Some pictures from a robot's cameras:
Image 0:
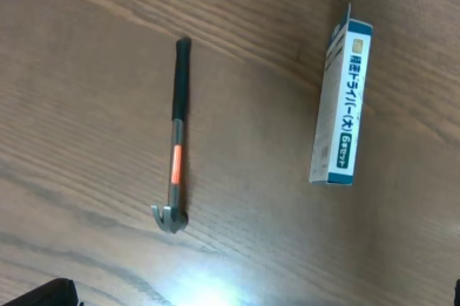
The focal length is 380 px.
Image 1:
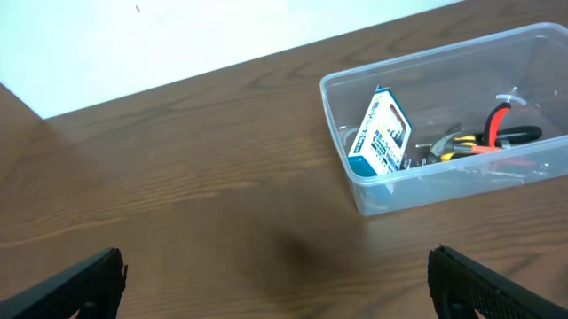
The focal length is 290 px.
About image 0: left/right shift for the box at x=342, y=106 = right: 5.9 cm
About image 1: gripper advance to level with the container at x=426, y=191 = 20.4 cm
